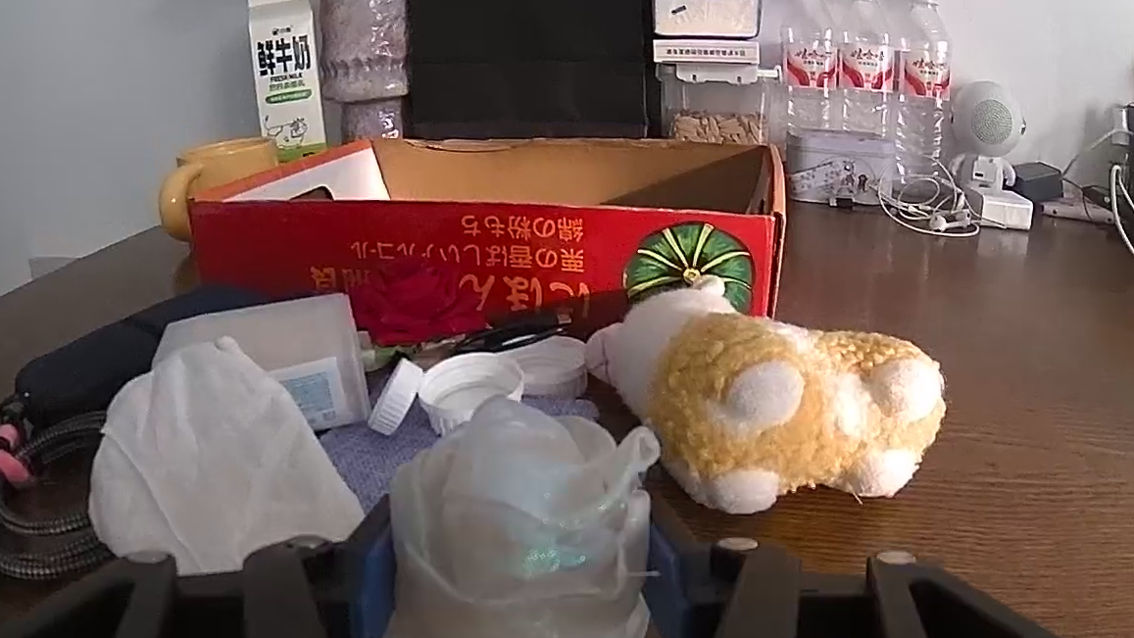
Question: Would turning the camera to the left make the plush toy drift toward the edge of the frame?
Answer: Yes

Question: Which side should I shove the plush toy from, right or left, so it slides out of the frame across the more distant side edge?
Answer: Right

